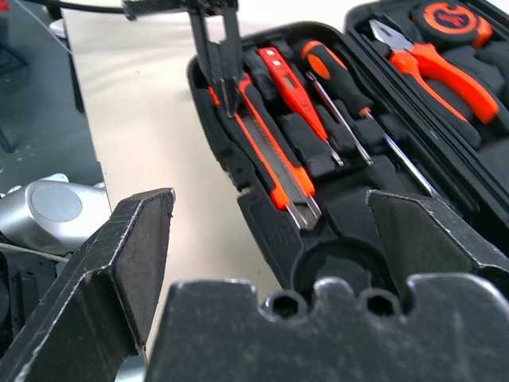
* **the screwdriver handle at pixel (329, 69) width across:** 0.9 inches
